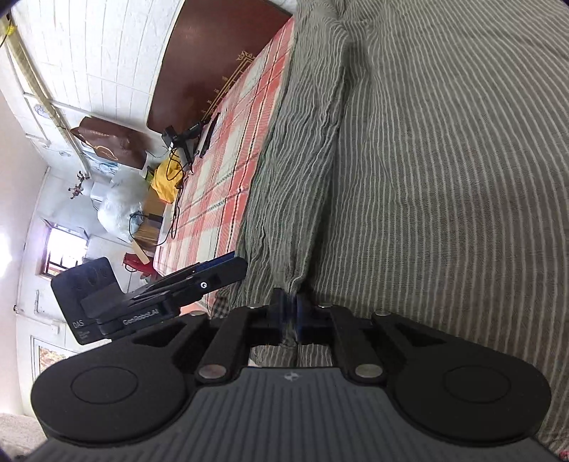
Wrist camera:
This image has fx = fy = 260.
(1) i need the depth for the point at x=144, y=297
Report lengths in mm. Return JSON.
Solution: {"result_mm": 194}
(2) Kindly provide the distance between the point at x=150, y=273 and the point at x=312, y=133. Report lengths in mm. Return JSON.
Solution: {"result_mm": 2265}
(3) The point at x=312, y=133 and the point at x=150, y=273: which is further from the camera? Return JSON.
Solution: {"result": "point at x=150, y=273"}
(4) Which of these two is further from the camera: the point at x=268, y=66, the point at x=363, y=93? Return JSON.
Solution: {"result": "point at x=268, y=66"}
